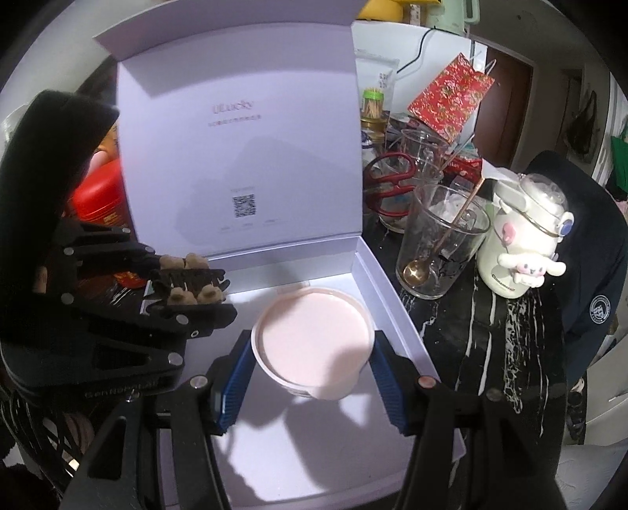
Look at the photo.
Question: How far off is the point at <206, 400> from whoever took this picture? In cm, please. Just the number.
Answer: 7.1

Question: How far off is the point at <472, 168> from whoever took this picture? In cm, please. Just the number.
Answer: 43.6

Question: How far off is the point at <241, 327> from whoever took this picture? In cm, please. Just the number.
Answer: 23.0

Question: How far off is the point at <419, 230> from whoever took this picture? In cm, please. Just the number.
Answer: 21.1

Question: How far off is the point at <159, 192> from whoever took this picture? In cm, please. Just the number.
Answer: 17.6

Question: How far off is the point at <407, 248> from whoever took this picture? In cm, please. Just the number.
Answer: 24.2

